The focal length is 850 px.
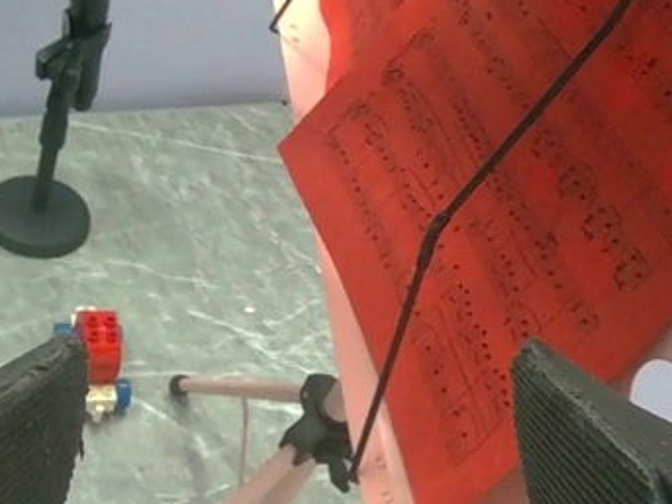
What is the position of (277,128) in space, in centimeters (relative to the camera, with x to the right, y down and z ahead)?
(-8.1, -17.0, 116.7)

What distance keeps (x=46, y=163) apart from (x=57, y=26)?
22.0cm

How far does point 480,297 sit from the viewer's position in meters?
0.286

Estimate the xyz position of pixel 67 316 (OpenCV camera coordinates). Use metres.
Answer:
(-0.261, 0.063, 0.826)

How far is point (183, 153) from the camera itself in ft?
3.469

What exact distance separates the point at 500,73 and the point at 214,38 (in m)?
0.857

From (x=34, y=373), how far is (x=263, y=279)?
33.13 inches

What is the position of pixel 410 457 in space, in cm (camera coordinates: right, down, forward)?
(2.6, 7.1, 29.5)

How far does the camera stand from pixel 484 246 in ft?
0.959

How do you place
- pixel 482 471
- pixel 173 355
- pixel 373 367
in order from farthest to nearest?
pixel 173 355 → pixel 373 367 → pixel 482 471

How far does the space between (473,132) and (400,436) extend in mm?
113

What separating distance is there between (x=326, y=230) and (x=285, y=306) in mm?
586

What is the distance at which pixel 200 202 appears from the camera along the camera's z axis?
1.009m

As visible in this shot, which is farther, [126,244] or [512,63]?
[126,244]

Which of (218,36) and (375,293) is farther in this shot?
(218,36)

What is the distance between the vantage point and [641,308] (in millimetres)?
228

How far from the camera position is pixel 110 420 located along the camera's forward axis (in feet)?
2.514

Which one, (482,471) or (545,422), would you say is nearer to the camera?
(545,422)

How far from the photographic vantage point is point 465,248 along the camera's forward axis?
0.987 feet

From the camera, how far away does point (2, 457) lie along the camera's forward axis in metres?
0.111

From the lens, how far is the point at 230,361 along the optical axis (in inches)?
34.08

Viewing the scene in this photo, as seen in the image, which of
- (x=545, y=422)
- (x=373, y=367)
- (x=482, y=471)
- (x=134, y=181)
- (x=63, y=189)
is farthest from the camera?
(x=134, y=181)

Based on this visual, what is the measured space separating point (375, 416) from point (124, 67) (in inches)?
34.62
